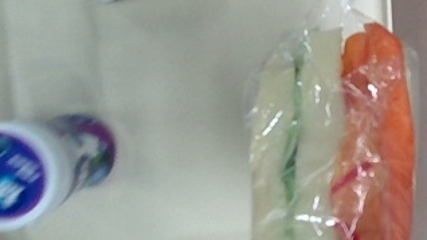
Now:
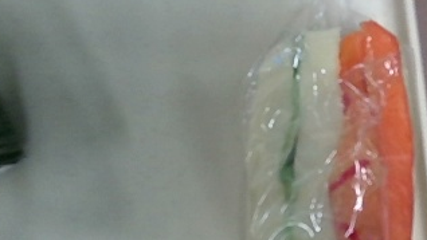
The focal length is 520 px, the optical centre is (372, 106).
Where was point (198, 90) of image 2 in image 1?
out of view
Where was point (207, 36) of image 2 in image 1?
out of view
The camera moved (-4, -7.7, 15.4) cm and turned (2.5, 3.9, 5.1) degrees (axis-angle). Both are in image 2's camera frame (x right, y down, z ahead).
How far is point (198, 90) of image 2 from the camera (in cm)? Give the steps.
Same point in image 1: out of view, so can't triangulate
Depth by eye ~ 18.6 cm
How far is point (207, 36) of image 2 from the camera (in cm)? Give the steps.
Same point in image 1: out of view, so can't triangulate
Depth by eye ~ 18.6 cm
